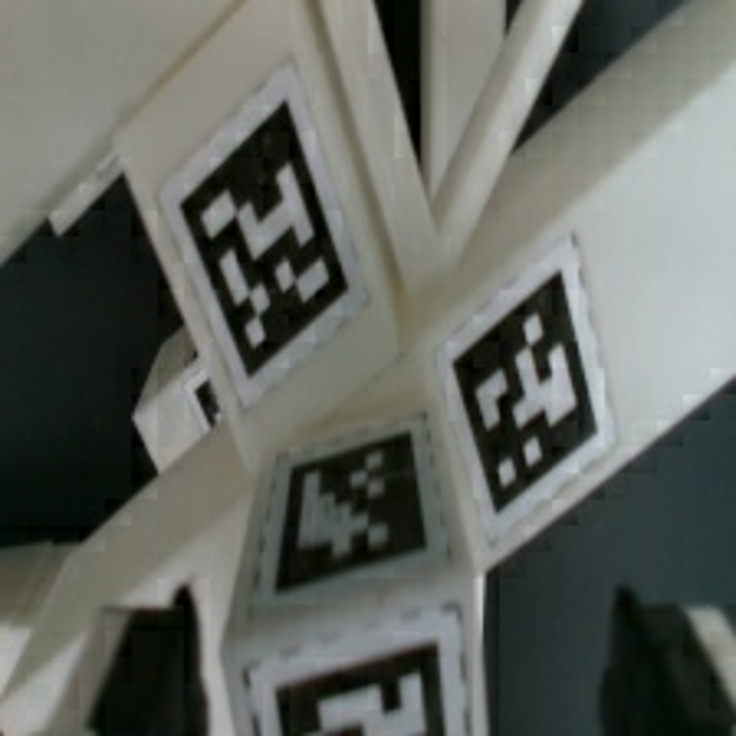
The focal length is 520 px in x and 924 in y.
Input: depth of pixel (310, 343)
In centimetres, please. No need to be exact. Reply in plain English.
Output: The z-distance from the camera to pixel (310, 343) is 9 cm.
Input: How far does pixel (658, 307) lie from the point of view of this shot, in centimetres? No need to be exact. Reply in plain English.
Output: The distance between the lens and pixel (658, 307) is 9 cm.
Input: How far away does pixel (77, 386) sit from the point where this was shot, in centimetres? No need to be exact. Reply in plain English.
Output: Pixel (77, 386) has a depth from the camera of 16 cm.
